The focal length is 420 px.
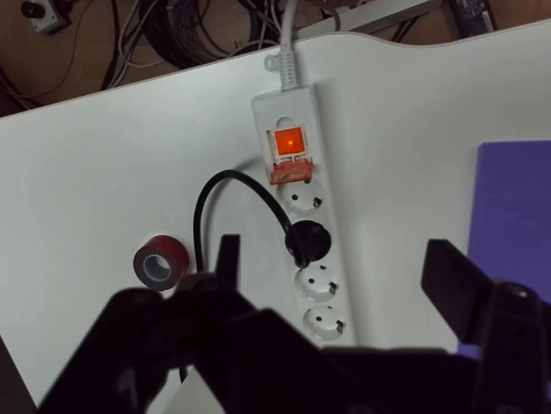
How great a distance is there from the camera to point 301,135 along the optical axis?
337mm

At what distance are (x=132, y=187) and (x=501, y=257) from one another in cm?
35.3

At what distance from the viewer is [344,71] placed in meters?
0.351

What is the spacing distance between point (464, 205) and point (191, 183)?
0.821 ft

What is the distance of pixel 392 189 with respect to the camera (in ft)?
1.244

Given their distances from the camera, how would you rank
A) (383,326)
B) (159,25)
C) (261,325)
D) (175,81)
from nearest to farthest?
(261,325), (175,81), (383,326), (159,25)

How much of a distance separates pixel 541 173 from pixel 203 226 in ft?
0.987

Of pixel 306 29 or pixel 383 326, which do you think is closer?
pixel 383 326

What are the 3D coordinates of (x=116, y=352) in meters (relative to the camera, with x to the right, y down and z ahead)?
(-0.035, 0.032, 0.090)

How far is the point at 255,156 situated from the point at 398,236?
15.1 cm

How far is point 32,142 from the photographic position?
1.381ft

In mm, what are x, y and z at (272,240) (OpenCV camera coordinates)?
(-3, 33, 414)

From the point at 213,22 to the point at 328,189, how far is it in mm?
852

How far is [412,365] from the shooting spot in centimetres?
9.4

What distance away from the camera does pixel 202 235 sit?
0.426m

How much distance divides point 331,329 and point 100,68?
41.26 inches

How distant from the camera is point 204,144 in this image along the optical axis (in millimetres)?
393

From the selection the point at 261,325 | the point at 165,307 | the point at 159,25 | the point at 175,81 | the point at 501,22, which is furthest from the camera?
the point at 159,25

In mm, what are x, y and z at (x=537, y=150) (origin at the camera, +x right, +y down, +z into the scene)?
(209, -45, 347)

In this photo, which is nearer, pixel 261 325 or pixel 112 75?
pixel 261 325

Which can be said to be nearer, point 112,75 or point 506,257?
point 506,257

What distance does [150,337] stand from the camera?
0.103 meters

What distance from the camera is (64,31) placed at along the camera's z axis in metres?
1.134
